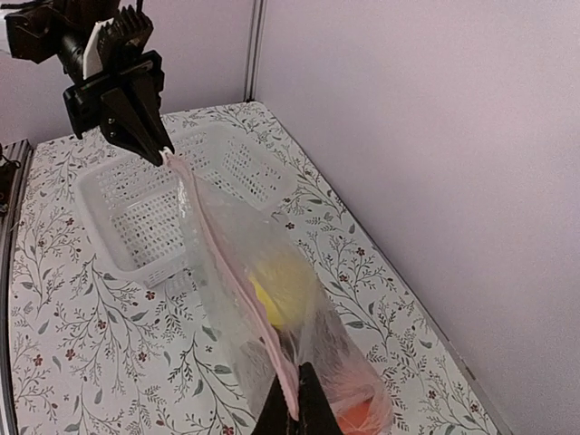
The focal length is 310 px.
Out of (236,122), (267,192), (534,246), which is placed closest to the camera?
(534,246)

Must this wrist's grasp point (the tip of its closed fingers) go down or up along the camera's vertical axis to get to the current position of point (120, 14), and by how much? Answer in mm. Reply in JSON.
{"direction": "up", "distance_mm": 190}

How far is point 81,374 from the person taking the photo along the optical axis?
1.118 feet

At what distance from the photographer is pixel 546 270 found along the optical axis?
1.016 feet

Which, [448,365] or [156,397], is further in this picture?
[448,365]

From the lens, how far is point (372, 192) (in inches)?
23.57

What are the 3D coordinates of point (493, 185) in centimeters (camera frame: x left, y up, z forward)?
(-28.0, 4.2, 36.4)

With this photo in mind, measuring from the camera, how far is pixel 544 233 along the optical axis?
30.7 centimetres

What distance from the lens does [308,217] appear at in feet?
2.06

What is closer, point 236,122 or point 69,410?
point 69,410

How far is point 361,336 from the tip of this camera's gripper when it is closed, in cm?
41.6

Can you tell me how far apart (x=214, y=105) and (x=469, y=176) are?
814 mm

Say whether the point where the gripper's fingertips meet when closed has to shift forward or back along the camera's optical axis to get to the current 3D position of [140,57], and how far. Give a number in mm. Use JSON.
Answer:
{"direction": "forward", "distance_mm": 149}

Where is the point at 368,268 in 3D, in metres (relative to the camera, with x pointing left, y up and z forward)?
(-0.145, -0.100, 0.564)

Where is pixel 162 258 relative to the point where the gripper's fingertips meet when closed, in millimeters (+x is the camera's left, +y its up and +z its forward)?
(175, -6, 298)

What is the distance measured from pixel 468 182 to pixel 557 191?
0.14 metres

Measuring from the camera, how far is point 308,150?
0.77 metres

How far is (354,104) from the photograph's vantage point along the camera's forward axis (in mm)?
574

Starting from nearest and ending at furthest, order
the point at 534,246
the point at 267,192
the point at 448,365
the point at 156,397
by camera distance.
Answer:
the point at 534,246
the point at 156,397
the point at 448,365
the point at 267,192

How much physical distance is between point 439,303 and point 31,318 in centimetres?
71.6

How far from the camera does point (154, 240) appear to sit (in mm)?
527

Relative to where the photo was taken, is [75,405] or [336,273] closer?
[75,405]

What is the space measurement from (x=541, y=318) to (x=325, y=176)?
545mm

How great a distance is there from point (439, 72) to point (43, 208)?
0.79 metres

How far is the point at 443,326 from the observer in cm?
49.9

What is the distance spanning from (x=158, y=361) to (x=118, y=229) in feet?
0.87

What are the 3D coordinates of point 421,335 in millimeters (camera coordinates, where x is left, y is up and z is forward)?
(-228, -210, 480)
